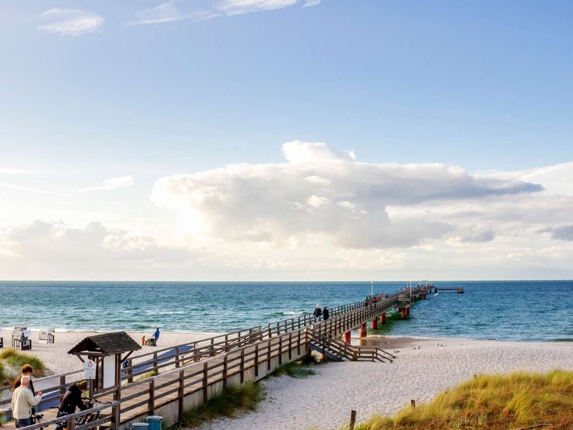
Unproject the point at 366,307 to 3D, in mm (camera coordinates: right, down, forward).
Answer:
(7063, 8220, 51557)

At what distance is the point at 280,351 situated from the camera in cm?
2562

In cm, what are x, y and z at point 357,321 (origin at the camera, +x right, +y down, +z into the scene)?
(547, 827, 4523)

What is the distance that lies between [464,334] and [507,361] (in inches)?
925

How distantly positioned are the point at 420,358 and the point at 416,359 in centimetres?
51

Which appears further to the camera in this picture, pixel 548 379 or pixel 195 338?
pixel 195 338

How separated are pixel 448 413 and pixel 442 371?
12511mm

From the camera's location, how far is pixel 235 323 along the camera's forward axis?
221ft

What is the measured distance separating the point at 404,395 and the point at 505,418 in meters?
6.61

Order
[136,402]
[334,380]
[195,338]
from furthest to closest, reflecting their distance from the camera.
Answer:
[195,338]
[334,380]
[136,402]

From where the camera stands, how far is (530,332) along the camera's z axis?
188 feet

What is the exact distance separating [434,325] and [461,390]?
44208mm

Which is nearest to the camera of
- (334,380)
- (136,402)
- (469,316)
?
(136,402)

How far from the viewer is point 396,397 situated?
20.5 m

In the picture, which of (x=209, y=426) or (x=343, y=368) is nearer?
(x=209, y=426)

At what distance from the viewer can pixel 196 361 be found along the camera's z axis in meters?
21.8

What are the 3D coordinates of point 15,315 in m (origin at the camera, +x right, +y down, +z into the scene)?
(-35.80, 13.36, 75.28)

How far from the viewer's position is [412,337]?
48815 mm

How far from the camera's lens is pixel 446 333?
54138 mm

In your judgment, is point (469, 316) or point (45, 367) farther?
point (469, 316)

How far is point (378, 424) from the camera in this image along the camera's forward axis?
13885 millimetres

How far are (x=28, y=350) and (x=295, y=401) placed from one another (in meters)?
20.8

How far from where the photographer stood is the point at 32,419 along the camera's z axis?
11154 millimetres
